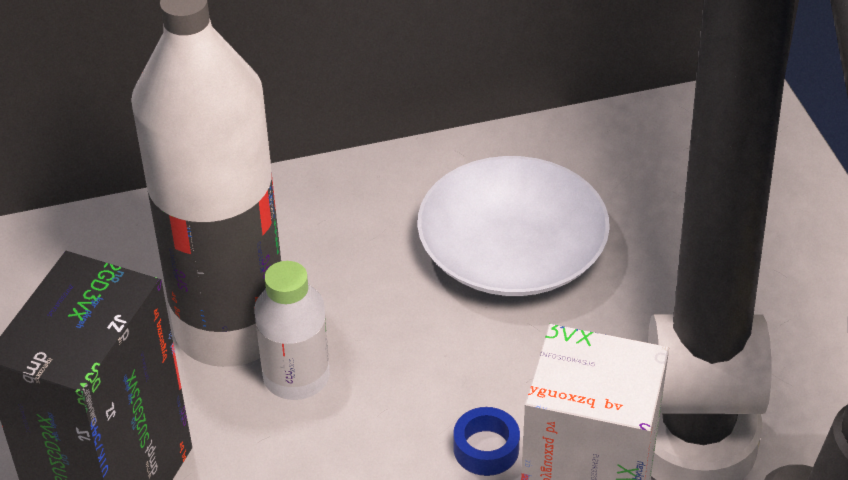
In this photo, of the bowl near (513, 225) and the spot at (222, 77), the one closer to the camera is the spot at (222, 77).
The camera is separated from the bottle near (207, 184) by 1.12 meters.
The segment joining the bottle near (207, 184) and the spot at (222, 77) has a length of 0.08 meters.
The distance between the lens and the spot at (826, 189) is 1.38 meters.
